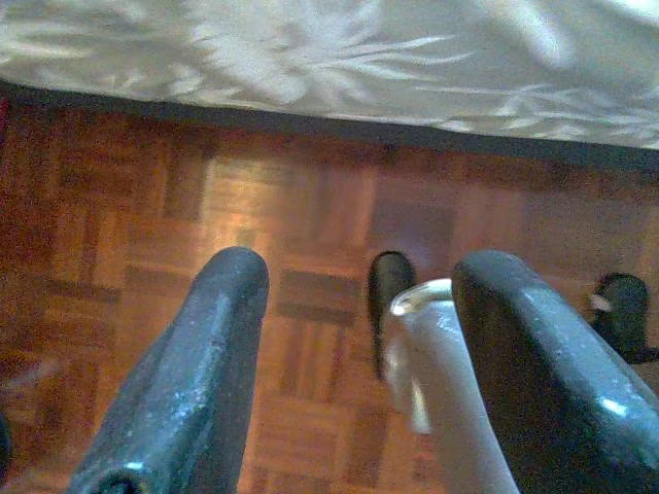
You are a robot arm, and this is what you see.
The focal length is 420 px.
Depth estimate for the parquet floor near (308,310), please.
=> 26.8 in.
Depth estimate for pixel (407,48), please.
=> 11.5 in.
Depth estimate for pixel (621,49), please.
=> 10.2 in.
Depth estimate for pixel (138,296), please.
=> 27.7 in.
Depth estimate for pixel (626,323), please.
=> 24.3 in.
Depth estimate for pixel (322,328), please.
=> 26.7 in.
